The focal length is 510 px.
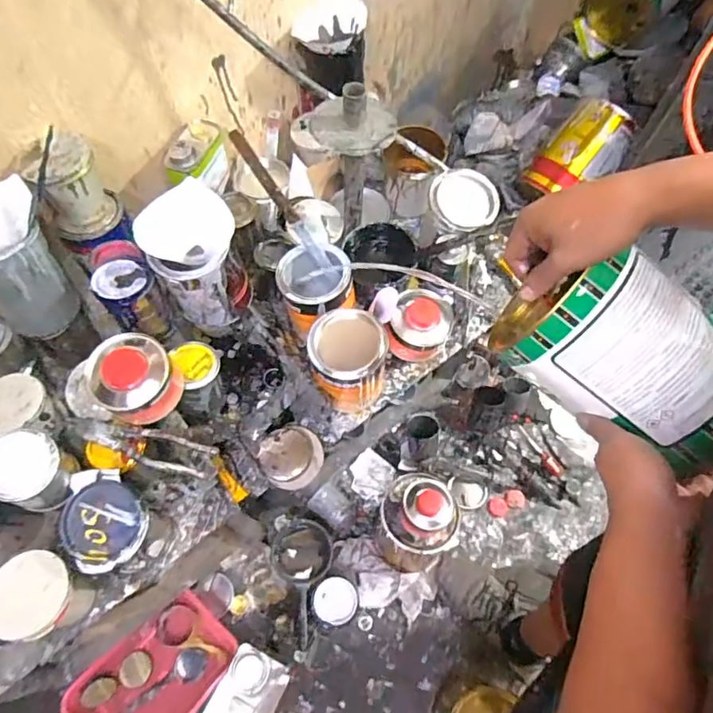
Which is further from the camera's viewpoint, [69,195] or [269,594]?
[269,594]

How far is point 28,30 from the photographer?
622 mm

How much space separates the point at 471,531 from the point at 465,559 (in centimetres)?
7.2

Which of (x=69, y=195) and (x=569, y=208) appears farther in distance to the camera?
(x=69, y=195)

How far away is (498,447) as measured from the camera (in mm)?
1349

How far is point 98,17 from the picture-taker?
0.66 metres

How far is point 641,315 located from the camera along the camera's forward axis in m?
0.42

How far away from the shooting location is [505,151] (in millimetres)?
1177

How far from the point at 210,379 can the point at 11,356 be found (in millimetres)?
296

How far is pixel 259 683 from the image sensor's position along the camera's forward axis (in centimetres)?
91.2

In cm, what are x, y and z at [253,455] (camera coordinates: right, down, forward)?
(-15.2, 14.6, 74.9)

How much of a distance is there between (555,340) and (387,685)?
1.01 meters

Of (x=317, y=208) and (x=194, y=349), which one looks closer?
(x=194, y=349)

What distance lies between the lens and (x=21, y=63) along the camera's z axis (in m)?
0.64

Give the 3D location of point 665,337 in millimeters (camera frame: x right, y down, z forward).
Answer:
(256, -16, 421)

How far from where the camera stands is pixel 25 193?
0.65 metres

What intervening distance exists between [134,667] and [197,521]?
673 mm

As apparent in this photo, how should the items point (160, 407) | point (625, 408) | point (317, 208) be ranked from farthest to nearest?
point (317, 208), point (160, 407), point (625, 408)

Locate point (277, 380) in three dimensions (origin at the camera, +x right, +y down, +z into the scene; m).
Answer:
(-0.126, 0.039, 0.807)

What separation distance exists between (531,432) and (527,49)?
1.04m

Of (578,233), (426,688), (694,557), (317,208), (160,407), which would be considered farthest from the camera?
(426,688)

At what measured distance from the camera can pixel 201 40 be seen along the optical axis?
29.63 inches

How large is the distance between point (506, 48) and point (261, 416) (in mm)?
1139
